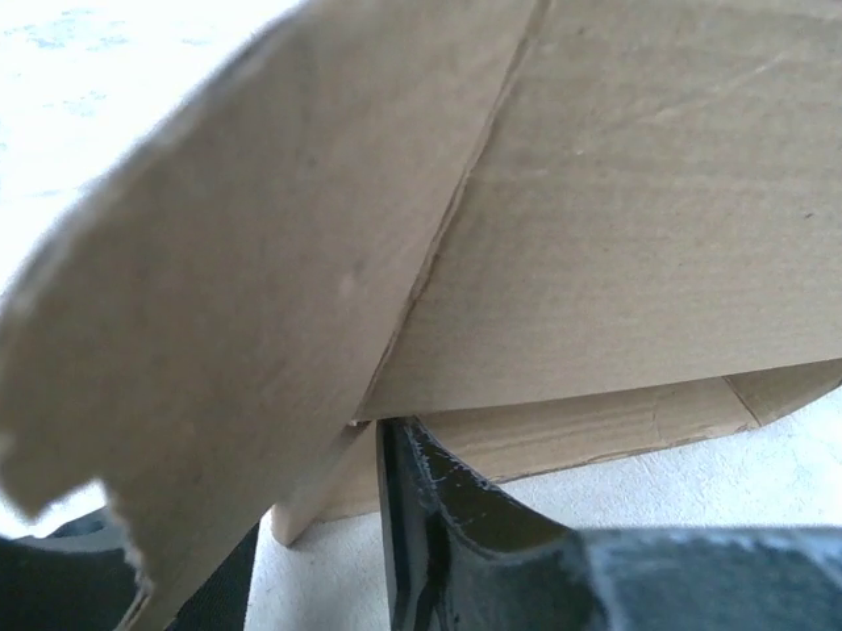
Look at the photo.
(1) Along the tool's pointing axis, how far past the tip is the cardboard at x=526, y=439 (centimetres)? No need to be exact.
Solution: That'd be 2 cm.
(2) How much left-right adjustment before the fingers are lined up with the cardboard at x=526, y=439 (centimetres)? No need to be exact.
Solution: Maybe 7 cm right.
